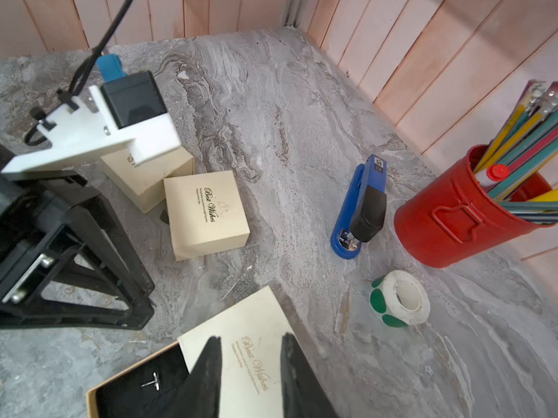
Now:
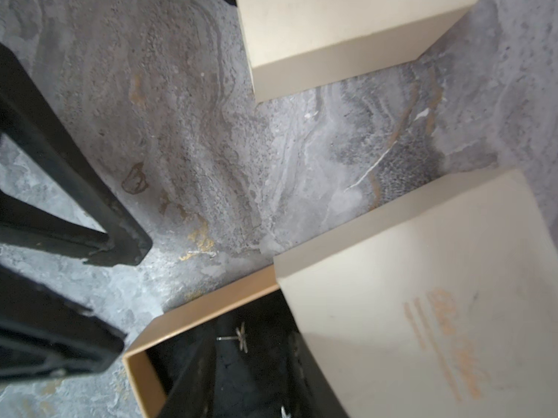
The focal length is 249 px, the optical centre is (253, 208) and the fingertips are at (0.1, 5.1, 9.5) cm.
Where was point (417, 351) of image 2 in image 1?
[239, 367]
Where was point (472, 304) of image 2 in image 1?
[259, 342]
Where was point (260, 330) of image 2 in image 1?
[167, 378]
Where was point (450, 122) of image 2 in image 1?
[260, 271]
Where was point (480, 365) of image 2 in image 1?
[264, 371]
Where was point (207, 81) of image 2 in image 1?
[153, 251]
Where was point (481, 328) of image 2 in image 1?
[262, 352]
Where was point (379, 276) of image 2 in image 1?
[221, 331]
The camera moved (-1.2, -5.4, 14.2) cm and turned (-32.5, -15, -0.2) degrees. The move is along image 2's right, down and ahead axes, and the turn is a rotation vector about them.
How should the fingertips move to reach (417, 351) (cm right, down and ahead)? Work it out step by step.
Same point in image 1: (239, 367)
Lens distortion: small
Without the rotation = (239, 367) rotated by (32.5, 15, 0.2) degrees = (303, 209)
Disparity in y = 209 - 351 = -142 px
Pixels from centre = 209 - 208 = 1 px
Depth = (focal length × move down - pixels from centre × move ahead) / disparity = (249 × (-5.4) - 1 × 14.2) / (-142) = (-1344.6 - 14.2) / (-142) = -1358.8 / (-142) = 9.6 cm
Right of the camera ≈ 6.4 cm
Down from the camera ≈ 5.1 cm
Offset = (right, down, depth) - fingertips = (6.4, 5.1, 9.6) - (0.1, 5.1, 9.5) = (6.3, 0.0, 0.1) cm
Is that point where the fingertips would close? no
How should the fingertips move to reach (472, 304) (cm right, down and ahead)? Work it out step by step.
Same point in image 1: (259, 342)
Lens distortion: small
Without the rotation = (259, 342) rotated by (32.5, 15, 0.2) degrees = (323, 191)
Disparity in x = 323 - 472 = -149 px
Pixels from centre = 323 - 253 = 70 px
Depth = (focal length × move right - pixels from centre × move ahead) / disparity = (249 × (-1.2) - 70 × 14.2) / (-149) = (-298.8 - 994) / (-149) = -1292.8 / (-149) = 8.7 cm
Right of the camera ≈ 7.7 cm
Down from the camera ≈ 3.1 cm
Offset = (right, down, depth) - fingertips = (7.7, 3.1, 8.7) - (0.1, 5.1, 9.5) = (7.6, -2.0, -0.8) cm
Is that point where the fingertips would close? no
